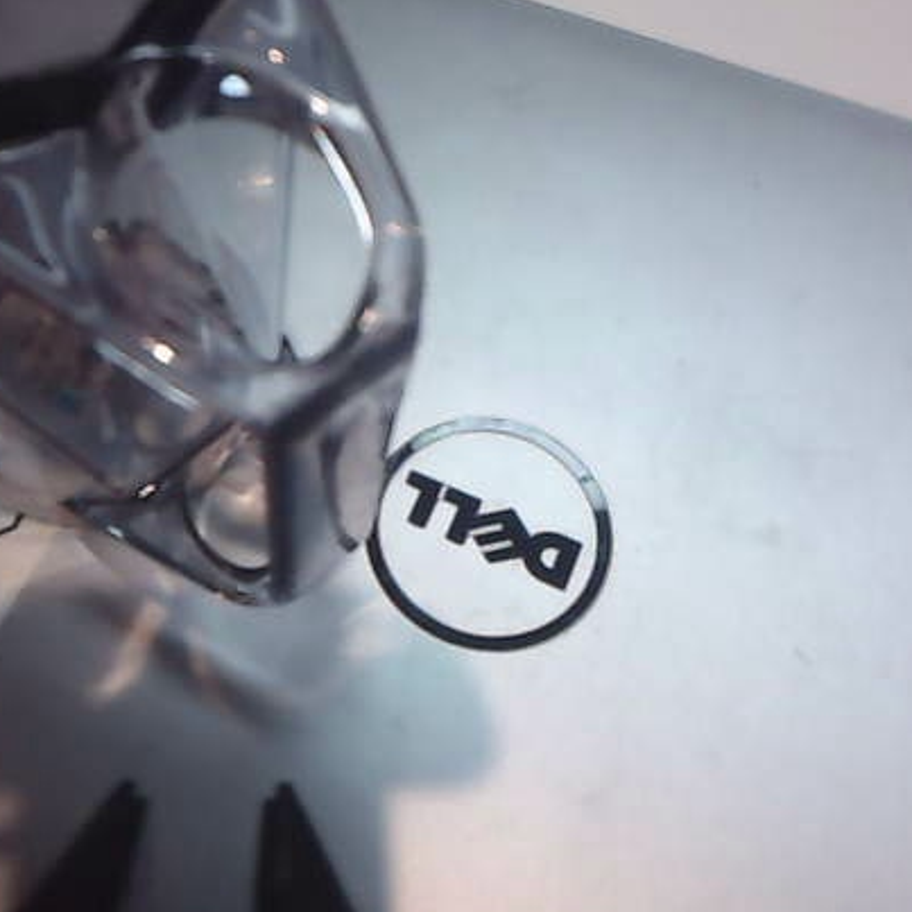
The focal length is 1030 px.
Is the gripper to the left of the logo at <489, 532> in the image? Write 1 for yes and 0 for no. 1
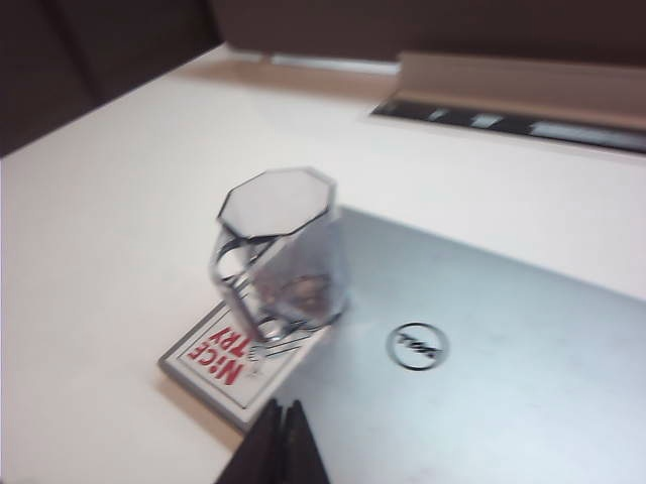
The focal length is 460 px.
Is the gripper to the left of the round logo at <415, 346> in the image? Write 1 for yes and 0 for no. 1
